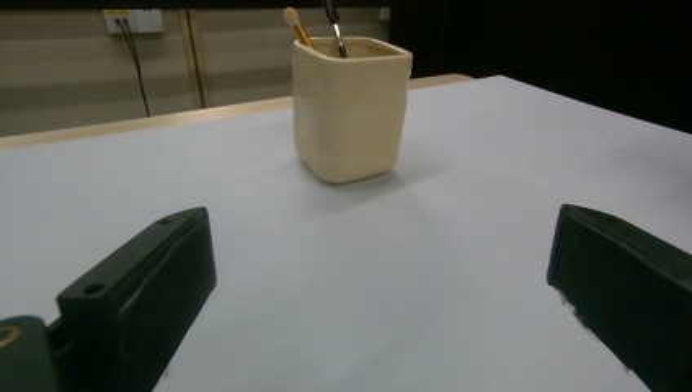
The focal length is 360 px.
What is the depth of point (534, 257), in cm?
25.5
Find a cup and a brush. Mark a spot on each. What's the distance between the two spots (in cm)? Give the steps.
Cup: pixel (350, 90), depth ≈ 26.5 cm
Brush: pixel (291, 18), depth ≈ 29.0 cm
Offset in the image plane ≈ 8.2 cm
Depth offset = 29.0 - 26.5 = 2.5 cm
Straight-line distance = √(offset in the image plane² + depth offset²) = √(8.2² + 2.5²) = 8.6 cm
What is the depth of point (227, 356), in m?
0.180
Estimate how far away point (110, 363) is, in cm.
5.7
